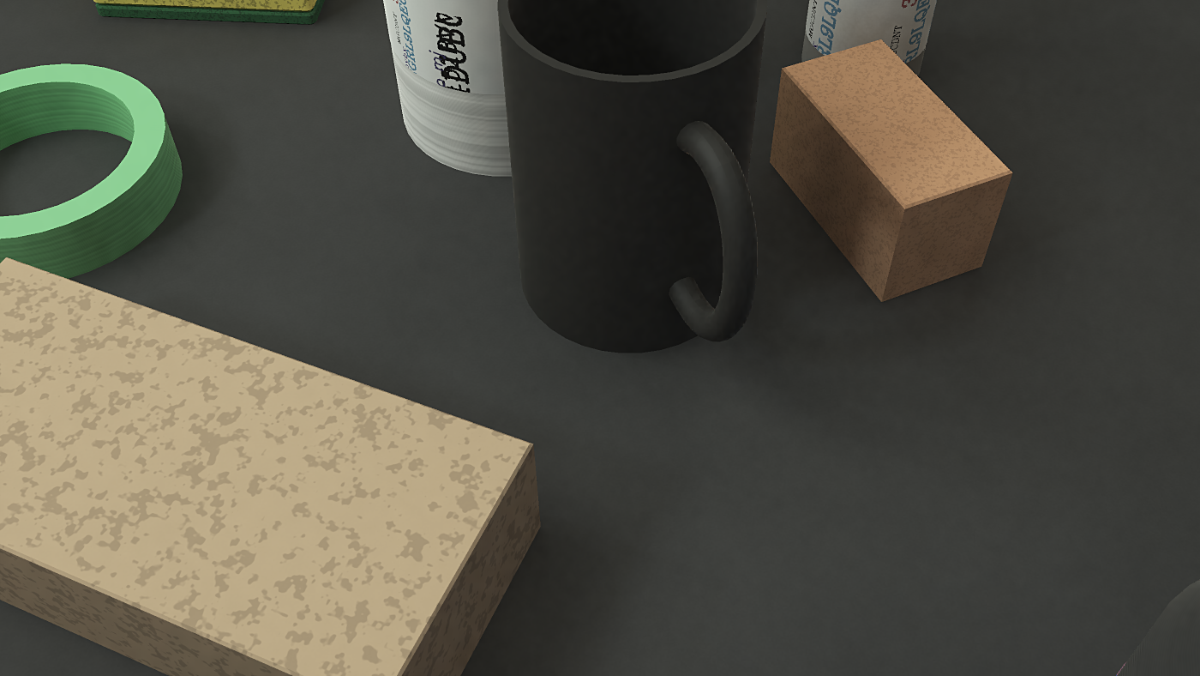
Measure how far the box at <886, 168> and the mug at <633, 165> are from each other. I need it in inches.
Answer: Measured in 3D, the distance from the box at <886, 168> to the mug at <633, 165> is 4.0 inches.
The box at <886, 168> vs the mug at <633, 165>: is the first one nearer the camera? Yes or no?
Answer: No.
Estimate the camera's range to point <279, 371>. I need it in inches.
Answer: In this image, the depth of point <279, 371> is roughly 14.0 inches.
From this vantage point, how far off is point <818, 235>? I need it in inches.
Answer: Point <818, 235> lies at roughly 17.8 inches from the camera.
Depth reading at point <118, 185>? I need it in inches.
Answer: The range from the camera to point <118, 185> is 17.2 inches.
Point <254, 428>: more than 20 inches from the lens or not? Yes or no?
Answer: No.
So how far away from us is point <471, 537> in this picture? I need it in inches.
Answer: Looking through the camera, point <471, 537> is about 12.5 inches away.
